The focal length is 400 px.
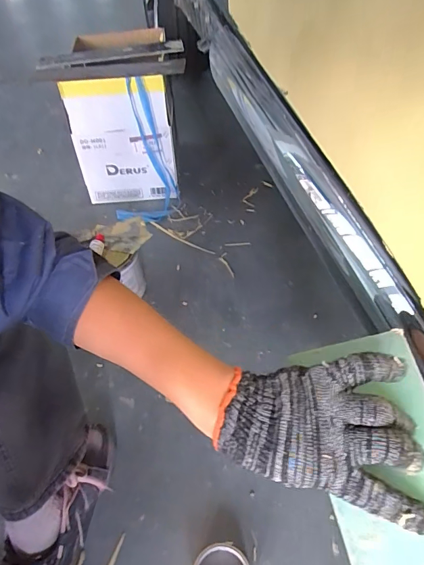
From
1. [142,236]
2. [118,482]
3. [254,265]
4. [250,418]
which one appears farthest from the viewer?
[254,265]

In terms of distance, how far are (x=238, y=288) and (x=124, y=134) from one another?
51.6 centimetres

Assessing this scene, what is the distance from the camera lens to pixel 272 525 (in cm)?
65.9

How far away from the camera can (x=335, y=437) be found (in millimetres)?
292

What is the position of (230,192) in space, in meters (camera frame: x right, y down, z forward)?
(0.057, -0.279, 1.269)

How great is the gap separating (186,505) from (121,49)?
1.14 m

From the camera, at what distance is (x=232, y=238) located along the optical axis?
1100 millimetres

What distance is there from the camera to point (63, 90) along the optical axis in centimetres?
100.7

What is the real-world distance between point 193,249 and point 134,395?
1.418ft

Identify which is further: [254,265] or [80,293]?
[254,265]

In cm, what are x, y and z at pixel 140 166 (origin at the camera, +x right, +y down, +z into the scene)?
(-20.4, -33.2, 115.1)

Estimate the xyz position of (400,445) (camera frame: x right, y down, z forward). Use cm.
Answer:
(12.2, 10.6, 27.1)

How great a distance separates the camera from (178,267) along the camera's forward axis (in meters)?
1.03

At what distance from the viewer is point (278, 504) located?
682 millimetres

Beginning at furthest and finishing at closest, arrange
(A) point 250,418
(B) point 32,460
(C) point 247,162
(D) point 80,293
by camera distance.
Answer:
(C) point 247,162 > (B) point 32,460 > (D) point 80,293 > (A) point 250,418

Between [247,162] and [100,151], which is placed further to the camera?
[247,162]

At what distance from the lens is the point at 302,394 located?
1.030 feet

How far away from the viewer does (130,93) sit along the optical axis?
1.00 metres

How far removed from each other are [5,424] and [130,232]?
0.52m

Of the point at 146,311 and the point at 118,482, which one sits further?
the point at 118,482

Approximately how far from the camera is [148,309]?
0.37m

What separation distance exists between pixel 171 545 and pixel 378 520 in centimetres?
45.5

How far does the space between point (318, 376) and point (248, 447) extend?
0.250 ft
